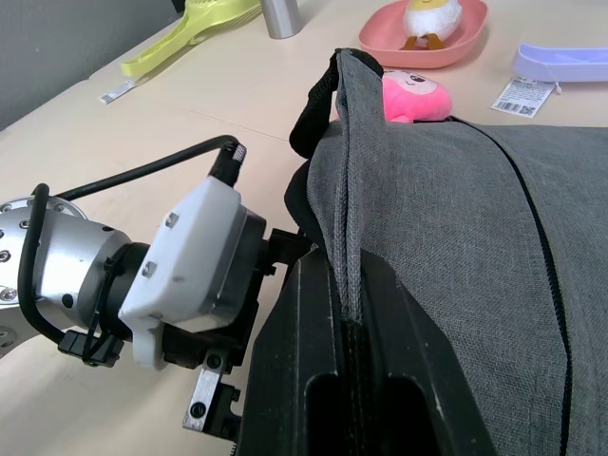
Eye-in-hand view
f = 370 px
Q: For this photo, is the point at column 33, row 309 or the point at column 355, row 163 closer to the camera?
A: The point at column 355, row 163
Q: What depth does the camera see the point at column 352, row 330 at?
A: 69 mm
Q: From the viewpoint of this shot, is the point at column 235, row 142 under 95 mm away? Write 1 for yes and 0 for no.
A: 0
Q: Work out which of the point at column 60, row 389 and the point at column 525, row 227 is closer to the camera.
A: The point at column 525, row 227
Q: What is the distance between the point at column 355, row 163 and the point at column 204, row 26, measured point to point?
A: 629 mm
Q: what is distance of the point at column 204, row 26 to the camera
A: 610 mm
